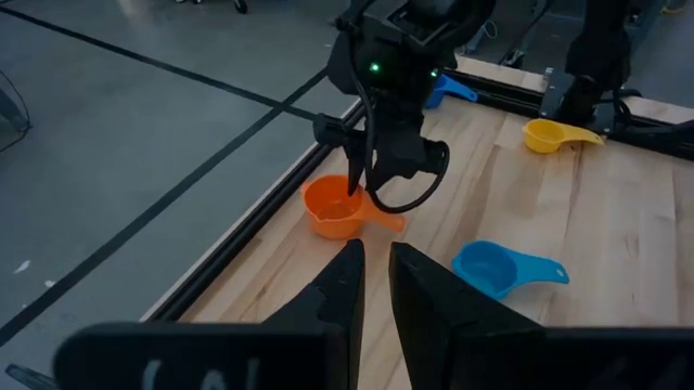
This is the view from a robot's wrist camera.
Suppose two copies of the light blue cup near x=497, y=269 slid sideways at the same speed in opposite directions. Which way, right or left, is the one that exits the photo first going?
Right.
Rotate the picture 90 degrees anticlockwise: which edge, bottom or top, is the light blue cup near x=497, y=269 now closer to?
Top.
